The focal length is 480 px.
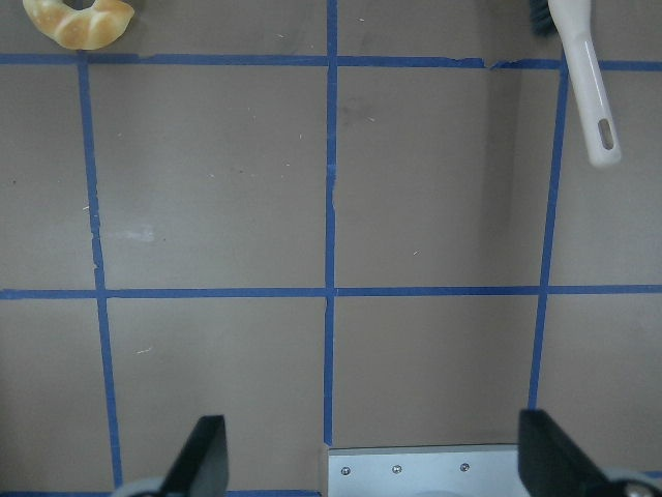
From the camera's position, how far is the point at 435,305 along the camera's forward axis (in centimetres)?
53.0

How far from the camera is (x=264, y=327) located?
527 mm

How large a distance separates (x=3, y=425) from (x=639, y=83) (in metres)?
0.782

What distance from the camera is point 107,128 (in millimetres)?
479

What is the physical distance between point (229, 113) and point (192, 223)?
0.118 meters

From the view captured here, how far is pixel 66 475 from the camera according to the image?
55.5 cm

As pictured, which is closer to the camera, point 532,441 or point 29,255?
point 532,441

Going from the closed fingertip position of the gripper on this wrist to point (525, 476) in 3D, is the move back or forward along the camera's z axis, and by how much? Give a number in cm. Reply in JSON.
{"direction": "back", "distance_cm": 2.1}

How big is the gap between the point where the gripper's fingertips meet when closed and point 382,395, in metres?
0.407

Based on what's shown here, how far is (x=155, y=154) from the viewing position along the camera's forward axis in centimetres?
48.5

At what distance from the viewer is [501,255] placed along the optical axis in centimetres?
52.2

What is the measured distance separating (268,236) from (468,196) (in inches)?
8.47

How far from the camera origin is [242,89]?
47.6 cm

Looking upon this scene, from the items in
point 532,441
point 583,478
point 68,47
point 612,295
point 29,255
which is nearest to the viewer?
point 583,478

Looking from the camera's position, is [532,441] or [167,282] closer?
[532,441]

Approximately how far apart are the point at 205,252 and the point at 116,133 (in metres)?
0.147

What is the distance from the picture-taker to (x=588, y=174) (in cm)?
50.8

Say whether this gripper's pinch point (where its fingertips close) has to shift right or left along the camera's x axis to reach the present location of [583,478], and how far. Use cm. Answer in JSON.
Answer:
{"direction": "right", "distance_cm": 4.6}

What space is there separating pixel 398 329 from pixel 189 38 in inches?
14.52

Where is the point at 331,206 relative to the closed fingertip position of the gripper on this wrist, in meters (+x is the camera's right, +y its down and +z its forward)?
(-0.013, -0.104, 0.343)

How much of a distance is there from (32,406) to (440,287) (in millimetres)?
473

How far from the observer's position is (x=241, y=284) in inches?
20.31

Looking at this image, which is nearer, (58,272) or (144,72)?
(144,72)

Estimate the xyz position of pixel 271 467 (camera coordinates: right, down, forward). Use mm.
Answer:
(-71, 255, 563)

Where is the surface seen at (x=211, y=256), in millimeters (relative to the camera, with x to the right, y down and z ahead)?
(-128, 6, 508)

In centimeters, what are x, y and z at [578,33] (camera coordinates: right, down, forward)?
(21.4, -18.8, 41.6)

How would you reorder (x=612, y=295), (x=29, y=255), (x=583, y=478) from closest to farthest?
(x=583, y=478) → (x=29, y=255) → (x=612, y=295)
